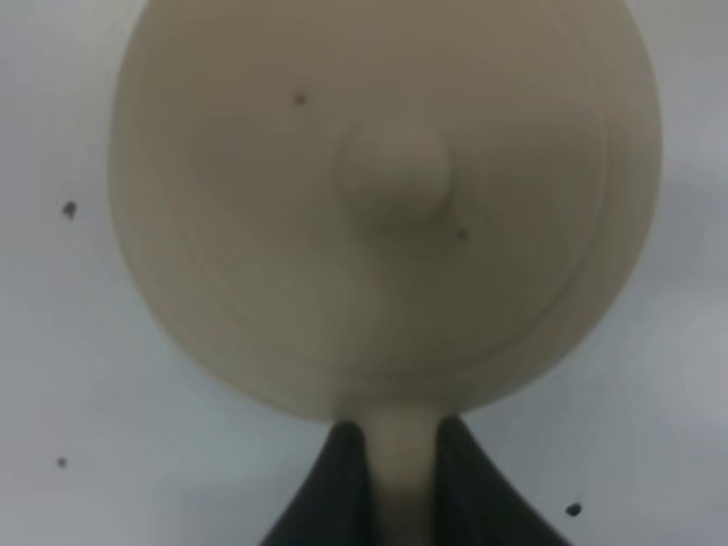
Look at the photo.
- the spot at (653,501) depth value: 19.8 cm
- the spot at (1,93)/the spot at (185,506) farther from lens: The spot at (185,506)
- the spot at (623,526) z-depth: 19.8 cm
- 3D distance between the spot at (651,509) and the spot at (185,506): 12.8 cm
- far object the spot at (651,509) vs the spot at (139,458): The spot at (651,509)
